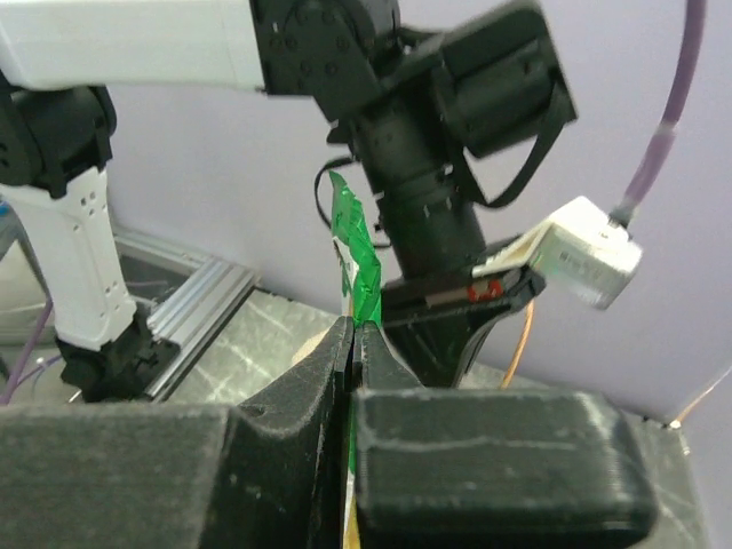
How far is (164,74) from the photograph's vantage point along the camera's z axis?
0.852ft

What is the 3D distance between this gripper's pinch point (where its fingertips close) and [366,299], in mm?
8

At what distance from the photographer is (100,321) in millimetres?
449

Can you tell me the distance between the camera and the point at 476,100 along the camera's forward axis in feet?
0.745

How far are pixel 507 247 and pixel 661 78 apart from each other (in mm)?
357

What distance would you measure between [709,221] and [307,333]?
558 millimetres

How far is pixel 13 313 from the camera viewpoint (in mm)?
651

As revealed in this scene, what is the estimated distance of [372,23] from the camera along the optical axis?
0.215 metres

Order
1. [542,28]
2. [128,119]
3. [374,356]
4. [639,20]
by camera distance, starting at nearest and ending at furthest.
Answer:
[374,356], [542,28], [639,20], [128,119]

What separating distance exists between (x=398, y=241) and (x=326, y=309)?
54.5 centimetres

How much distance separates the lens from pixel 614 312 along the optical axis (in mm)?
628

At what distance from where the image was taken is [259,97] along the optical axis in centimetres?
60.0

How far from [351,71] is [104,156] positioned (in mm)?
259

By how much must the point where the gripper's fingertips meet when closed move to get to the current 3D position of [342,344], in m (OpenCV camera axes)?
(-0.005, 0.002, -0.035)

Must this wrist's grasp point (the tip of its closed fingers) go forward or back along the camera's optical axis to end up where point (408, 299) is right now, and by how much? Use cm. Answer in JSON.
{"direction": "forward", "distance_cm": 11.7}

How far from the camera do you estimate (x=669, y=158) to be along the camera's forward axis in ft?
1.622

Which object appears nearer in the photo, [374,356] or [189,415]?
[189,415]

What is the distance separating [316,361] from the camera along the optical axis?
0.101 meters

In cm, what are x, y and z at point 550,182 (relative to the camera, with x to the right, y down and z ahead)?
(21.7, -10.9, 55.1)

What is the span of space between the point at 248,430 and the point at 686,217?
62.5 centimetres

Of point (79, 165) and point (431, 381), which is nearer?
point (431, 381)

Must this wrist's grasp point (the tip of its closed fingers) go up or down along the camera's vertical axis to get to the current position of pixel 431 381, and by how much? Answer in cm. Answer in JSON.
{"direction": "down", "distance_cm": 5.8}

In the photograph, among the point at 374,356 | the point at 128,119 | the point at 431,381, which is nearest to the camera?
the point at 374,356

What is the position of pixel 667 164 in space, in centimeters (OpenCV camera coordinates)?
(32.8, -12.0, 49.8)

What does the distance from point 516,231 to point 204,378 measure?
47.4 centimetres

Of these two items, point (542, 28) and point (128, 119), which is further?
point (128, 119)

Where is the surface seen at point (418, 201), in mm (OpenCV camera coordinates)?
(24, -39, 253)
